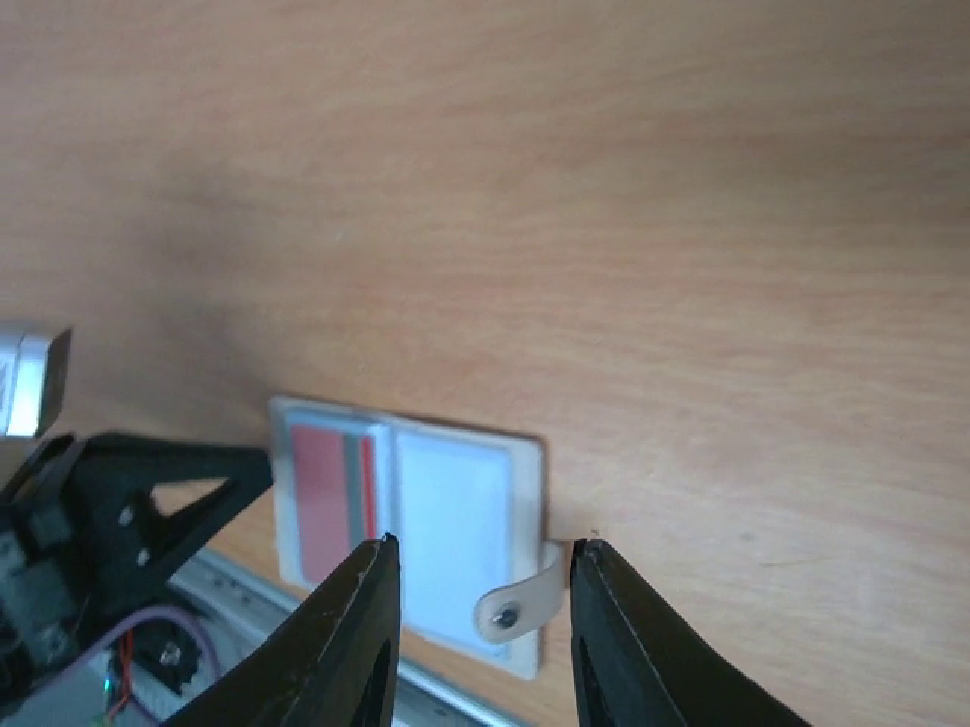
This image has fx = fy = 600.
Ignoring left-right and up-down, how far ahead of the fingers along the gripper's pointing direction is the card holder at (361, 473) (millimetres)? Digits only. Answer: 157
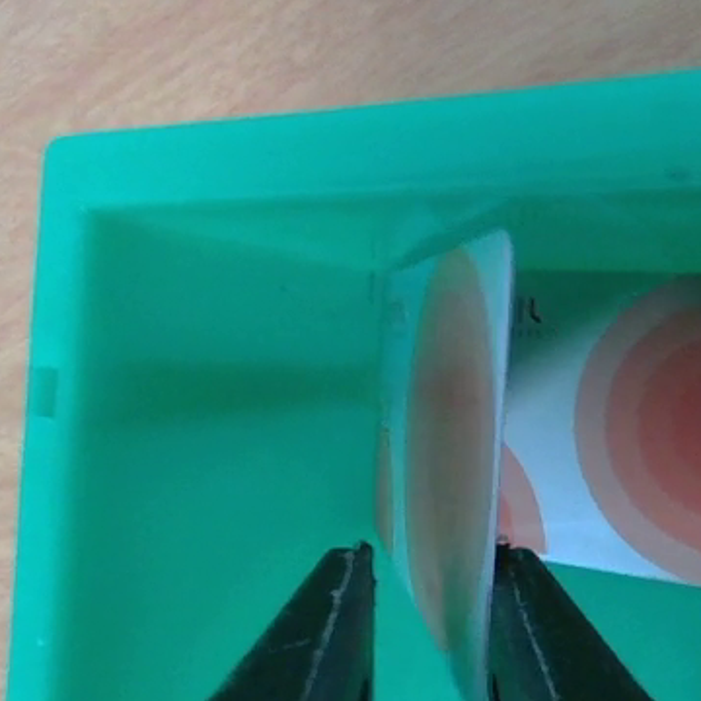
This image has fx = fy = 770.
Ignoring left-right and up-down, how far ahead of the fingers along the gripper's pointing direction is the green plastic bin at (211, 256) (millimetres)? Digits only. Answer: 39
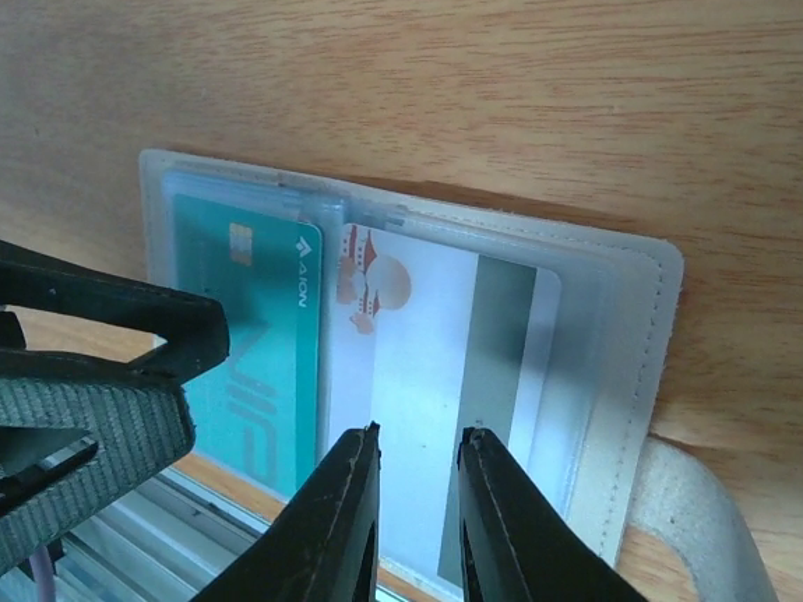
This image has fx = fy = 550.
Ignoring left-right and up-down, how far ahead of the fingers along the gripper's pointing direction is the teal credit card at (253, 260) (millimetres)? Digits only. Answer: 61
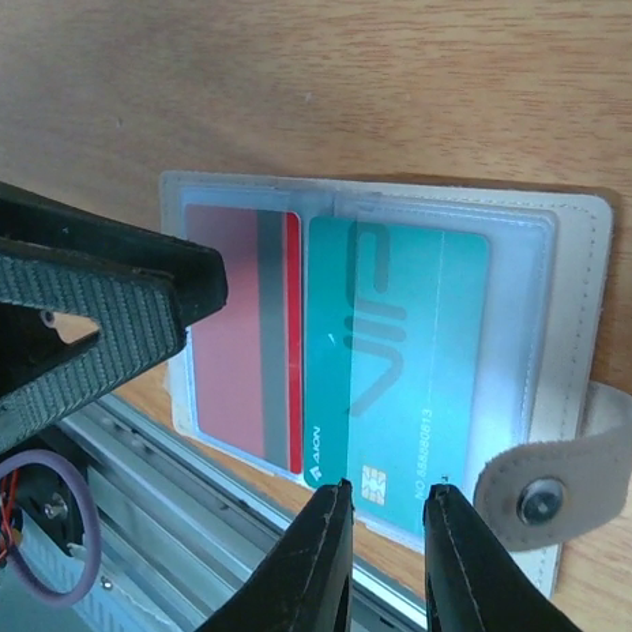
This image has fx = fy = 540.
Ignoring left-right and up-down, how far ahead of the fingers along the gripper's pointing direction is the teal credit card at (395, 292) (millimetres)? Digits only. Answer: 59
